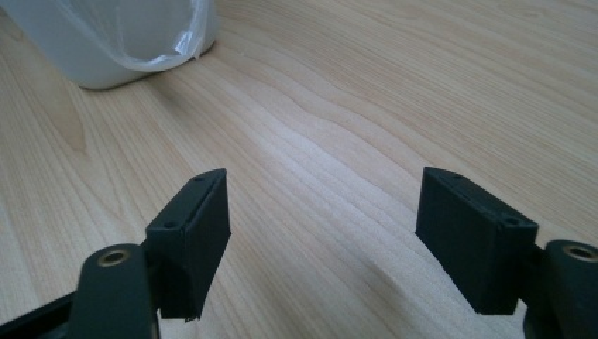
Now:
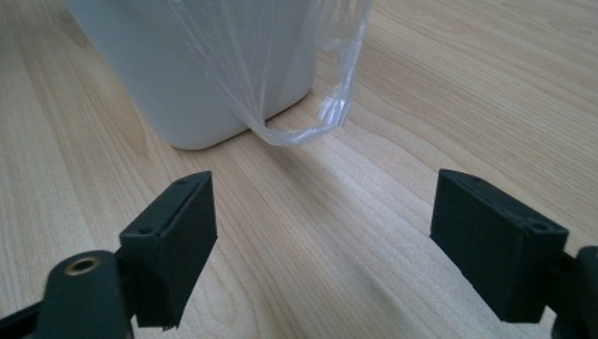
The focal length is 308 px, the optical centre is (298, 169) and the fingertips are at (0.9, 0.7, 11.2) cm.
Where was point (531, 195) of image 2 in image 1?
[477, 173]
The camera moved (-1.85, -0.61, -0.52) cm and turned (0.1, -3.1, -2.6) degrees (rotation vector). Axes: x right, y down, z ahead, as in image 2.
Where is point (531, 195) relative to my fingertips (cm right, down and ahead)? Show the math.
In image 1: (477, 173)
Lens distortion: small
With the camera's turn undone = (477, 173) rotated by (-0.1, 3.1, 2.6) degrees = (500, 182)
Disparity in x = 500 - 531 = -31 px
Pixels from centre = 500 - 298 = 202 px
Depth = (focal length * move right - pixels from centre * move ahead) / disparity = (308 * (-1.85) - 202 * (-0.52)) / (-31) = (-569.8 - (-105.04)) / (-31) = -464.76 / (-31) = 15.0 cm
Right of the camera: about 11.5 cm
Down from the camera: about 1.3 cm
From the fingertips = (right, down, depth) - fingertips = (11.5, 1.3, 15.0) - (0.9, 0.7, 11.2) = (10.6, 0.6, 3.8) cm
Between the fingers? no
